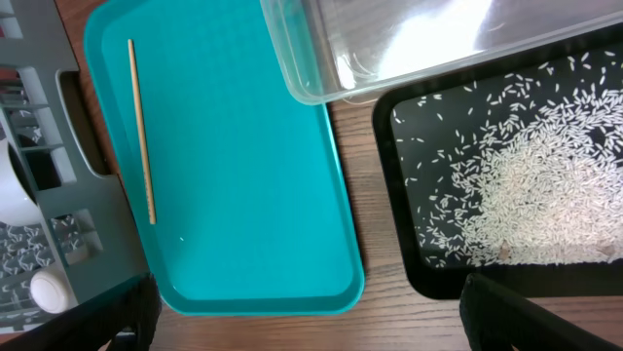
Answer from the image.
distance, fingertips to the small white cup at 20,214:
430 mm.
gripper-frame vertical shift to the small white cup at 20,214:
Down 122 mm.
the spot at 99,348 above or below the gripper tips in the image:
Below.
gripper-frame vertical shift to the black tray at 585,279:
Down 112 mm.
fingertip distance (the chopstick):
422 mm.
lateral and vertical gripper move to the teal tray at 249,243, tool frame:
Left 74 mm / down 165 mm.
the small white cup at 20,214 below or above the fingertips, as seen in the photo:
Above.
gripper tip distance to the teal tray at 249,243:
303 mm.
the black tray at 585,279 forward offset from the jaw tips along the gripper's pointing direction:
126 mm.
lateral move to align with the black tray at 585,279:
Right 224 mm.
